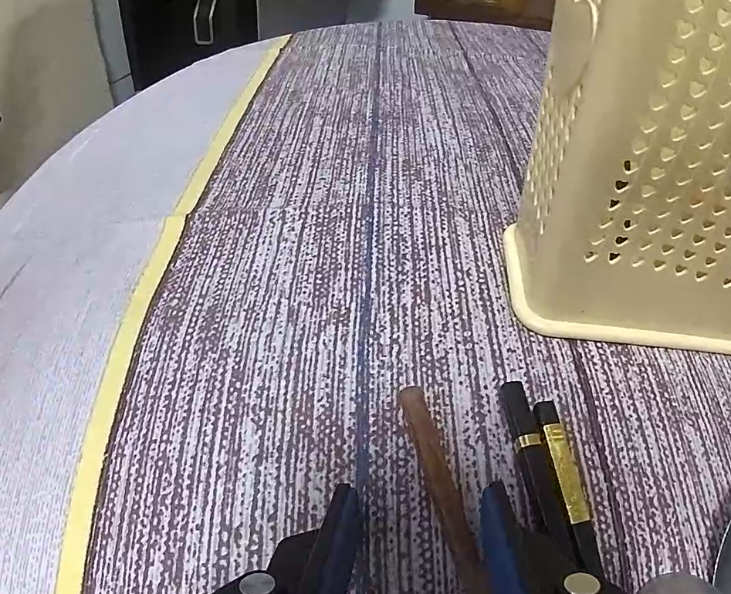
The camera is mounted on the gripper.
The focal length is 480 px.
| measured distance the point at x=269, y=260 to the cream holder at x=714, y=166 (mm) | 162 |
| measured distance the point at x=675, y=349 to the point at x=521, y=161 (mm) | 134 |
| measured distance the point at x=69, y=180 to the point at x=262, y=89 (mm) | 147 |
| measured distance the point at x=49, y=164 to the point at x=604, y=247 (mm) | 342 |
| more distant of the point at x=604, y=247 / the cream holder at x=714, y=166 | point at x=604, y=247 |
